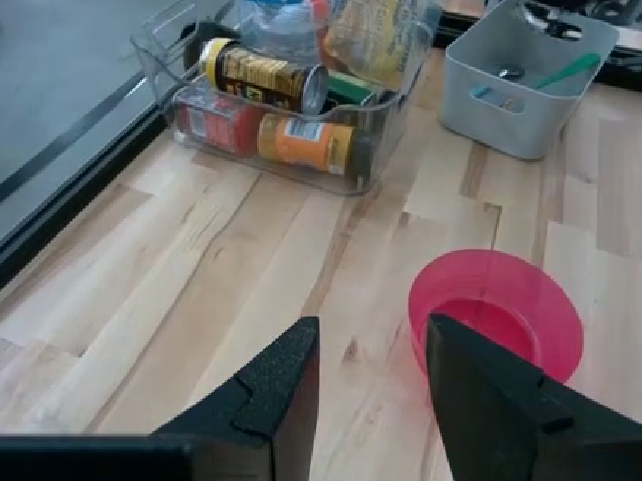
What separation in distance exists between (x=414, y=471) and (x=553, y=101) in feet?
1.117

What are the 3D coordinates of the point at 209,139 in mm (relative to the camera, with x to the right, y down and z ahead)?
(-112, -102, 485)

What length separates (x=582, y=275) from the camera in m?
0.400

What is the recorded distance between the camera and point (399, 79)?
56.6cm

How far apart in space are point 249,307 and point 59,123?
1.978m

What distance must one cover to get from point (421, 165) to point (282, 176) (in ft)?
0.472

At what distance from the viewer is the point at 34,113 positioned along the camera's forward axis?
2028mm

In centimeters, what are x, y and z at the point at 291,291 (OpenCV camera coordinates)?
(-2.4, 4.2, 38.6)

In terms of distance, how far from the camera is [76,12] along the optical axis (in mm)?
2629

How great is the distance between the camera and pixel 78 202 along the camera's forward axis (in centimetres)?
43.8

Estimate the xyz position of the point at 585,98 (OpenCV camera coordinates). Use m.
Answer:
(0.328, -0.176, 0.580)

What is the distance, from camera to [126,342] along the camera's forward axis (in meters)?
0.354

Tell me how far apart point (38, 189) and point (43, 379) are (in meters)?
1.639

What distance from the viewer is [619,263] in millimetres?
409

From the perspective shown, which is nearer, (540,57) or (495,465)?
(495,465)

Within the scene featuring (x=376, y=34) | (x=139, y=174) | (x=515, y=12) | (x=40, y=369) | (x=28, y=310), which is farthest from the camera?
(x=515, y=12)

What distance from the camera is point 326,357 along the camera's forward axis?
0.348 metres

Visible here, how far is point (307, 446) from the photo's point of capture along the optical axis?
84 mm

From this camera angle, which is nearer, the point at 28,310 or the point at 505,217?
the point at 28,310

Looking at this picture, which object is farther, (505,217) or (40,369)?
(505,217)

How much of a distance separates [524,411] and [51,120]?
2.306 meters

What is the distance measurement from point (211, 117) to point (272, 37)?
167 mm

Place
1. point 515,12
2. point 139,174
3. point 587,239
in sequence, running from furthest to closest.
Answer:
point 515,12
point 139,174
point 587,239
